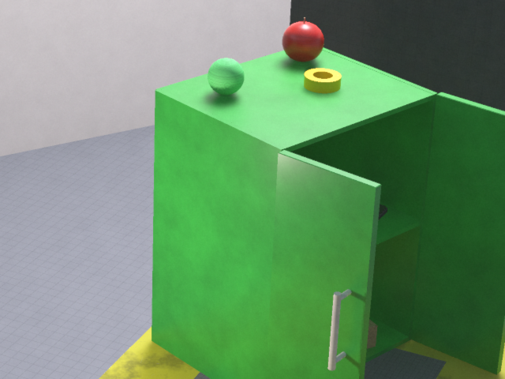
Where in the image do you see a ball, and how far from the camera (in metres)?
(226, 76), 2.251 metres

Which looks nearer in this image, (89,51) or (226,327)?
(226,327)

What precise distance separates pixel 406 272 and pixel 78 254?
6.860 feet

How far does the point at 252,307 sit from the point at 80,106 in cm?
294.1

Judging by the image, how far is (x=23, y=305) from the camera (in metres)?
4.15

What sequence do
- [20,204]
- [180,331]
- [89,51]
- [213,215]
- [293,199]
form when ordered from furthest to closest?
[89,51]
[20,204]
[180,331]
[213,215]
[293,199]

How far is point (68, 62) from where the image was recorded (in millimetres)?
5010

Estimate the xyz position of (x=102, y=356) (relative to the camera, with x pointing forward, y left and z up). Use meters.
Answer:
(3.928, 0.397, -0.443)

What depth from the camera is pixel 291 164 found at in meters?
2.10

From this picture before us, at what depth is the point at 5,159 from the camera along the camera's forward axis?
5.00 meters

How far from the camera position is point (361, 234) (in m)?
2.06

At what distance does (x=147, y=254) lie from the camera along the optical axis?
4440 mm

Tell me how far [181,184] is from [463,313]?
0.52 m

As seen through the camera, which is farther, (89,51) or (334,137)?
(89,51)

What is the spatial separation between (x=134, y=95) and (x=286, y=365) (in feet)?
10.06

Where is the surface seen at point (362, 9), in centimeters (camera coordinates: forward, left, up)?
(278.4, -20.7, 33.8)

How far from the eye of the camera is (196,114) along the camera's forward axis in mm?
2234

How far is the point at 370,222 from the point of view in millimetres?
2042
